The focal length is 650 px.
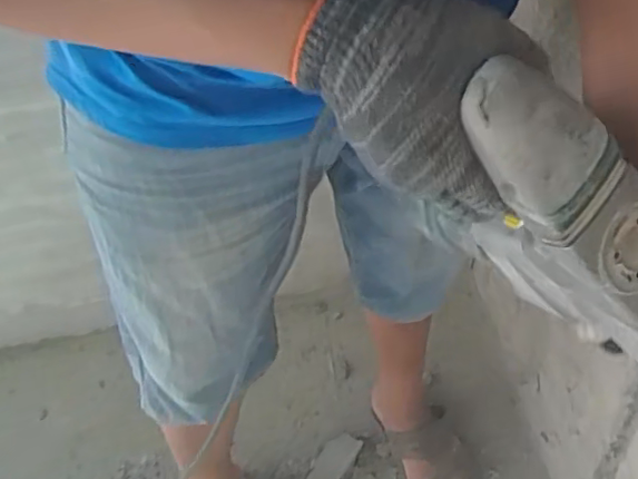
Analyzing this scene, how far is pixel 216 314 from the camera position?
63.8cm

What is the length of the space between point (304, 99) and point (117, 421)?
0.888 m

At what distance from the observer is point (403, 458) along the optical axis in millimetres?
994

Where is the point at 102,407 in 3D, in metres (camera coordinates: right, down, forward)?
(-0.347, 0.281, 1.215)

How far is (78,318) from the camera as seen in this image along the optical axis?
1.232 metres

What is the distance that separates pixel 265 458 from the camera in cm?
107.7

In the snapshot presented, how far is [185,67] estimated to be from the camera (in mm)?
459

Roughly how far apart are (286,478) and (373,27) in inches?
35.51

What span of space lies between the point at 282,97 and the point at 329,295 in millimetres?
818

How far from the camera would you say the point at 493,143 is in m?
0.261

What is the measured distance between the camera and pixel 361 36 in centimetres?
27.9

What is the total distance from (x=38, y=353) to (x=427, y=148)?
1.104 m

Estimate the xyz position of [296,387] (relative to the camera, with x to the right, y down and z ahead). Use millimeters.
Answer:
(-25, 252, 1163)

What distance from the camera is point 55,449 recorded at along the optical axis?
1.143 metres

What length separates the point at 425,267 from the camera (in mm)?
768

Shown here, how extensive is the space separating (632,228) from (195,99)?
30.9 cm

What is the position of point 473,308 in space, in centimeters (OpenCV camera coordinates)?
(30.2, 12.9, 120.6)

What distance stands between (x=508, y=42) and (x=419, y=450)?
836 mm
